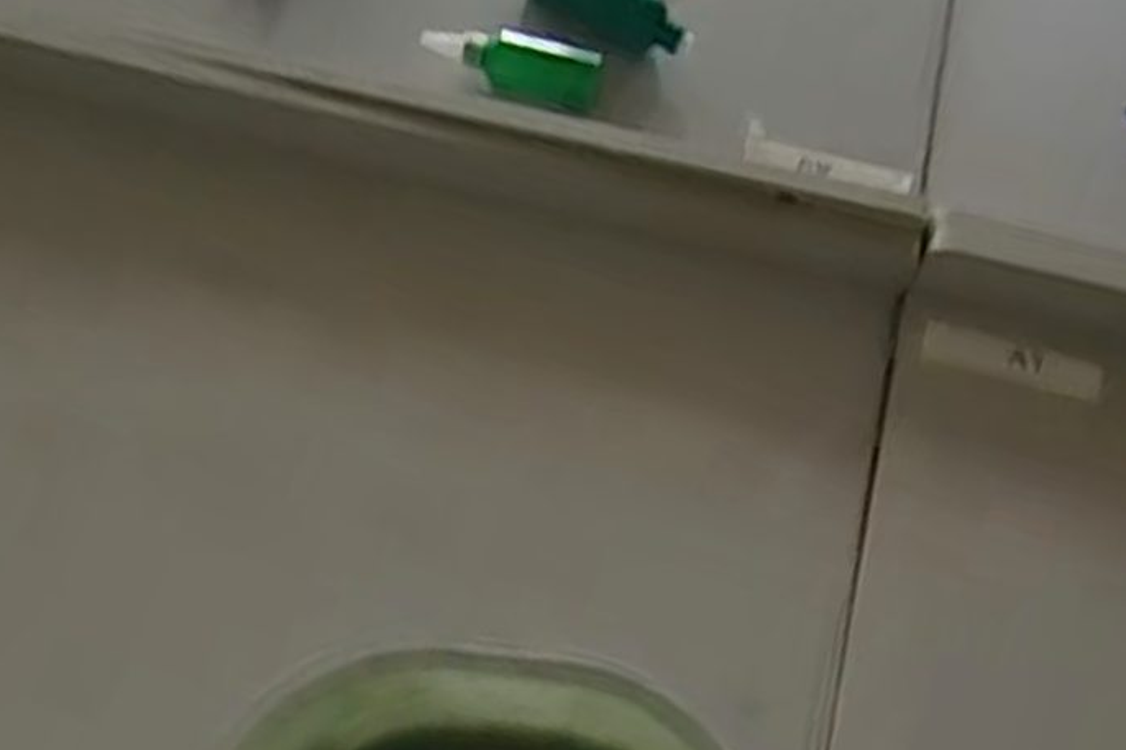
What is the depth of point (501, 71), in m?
0.80
